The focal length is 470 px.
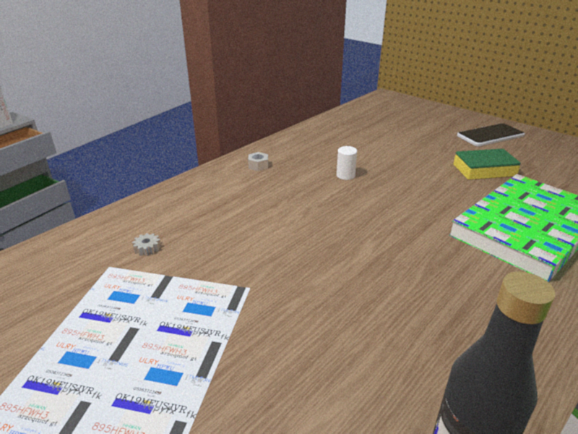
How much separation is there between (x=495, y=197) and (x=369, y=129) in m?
0.390

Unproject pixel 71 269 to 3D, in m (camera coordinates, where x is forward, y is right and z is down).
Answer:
(0.668, -0.310, 0.075)

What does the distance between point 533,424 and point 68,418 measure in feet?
1.529

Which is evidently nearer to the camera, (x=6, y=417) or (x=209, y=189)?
(x=6, y=417)

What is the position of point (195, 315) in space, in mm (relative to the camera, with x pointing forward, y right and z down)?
(593, -118, 124)

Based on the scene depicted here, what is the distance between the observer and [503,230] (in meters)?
0.704

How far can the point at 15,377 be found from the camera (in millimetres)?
513

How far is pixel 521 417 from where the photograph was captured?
32.1 cm

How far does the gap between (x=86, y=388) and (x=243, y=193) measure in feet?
1.430

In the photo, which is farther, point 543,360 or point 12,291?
point 12,291

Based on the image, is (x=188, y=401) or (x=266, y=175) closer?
(x=188, y=401)

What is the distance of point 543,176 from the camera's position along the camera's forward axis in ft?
2.973

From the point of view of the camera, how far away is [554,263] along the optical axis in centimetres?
63.7

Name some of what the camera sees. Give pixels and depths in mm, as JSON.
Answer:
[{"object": "phone", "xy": [490, 134], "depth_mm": 1052}, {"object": "gear", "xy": [147, 244], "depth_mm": 694}, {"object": "book", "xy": [523, 226], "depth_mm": 713}, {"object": "nut", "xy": [258, 161], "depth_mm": 911}]

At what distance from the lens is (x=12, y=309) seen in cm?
60.1

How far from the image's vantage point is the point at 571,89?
3.384ft

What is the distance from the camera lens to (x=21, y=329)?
57.2 cm

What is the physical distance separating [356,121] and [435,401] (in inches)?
30.46
